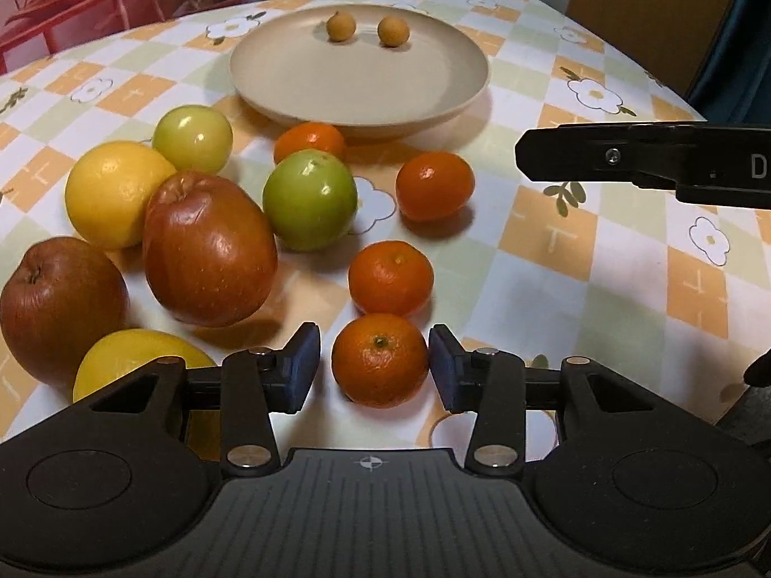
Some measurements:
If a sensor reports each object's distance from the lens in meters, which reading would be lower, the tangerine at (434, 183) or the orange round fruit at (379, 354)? the orange round fruit
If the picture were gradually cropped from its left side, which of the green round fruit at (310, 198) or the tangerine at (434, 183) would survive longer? the tangerine
